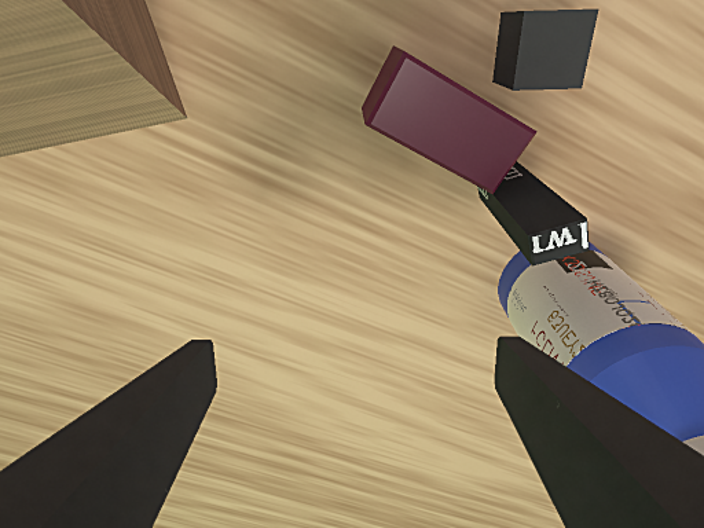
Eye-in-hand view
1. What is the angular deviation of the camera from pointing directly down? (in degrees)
About 29 degrees
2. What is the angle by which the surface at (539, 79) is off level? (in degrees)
About 0 degrees
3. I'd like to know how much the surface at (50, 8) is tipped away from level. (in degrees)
About 54 degrees
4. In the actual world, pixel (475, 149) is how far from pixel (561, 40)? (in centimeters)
About 4.7 cm
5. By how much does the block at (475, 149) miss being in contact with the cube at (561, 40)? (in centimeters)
About 0.8 cm
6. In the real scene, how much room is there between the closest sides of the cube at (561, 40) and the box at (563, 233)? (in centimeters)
About 3.3 cm
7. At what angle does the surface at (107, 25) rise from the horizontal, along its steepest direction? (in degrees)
About 90 degrees
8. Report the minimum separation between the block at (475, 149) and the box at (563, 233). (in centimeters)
About 0.5 cm
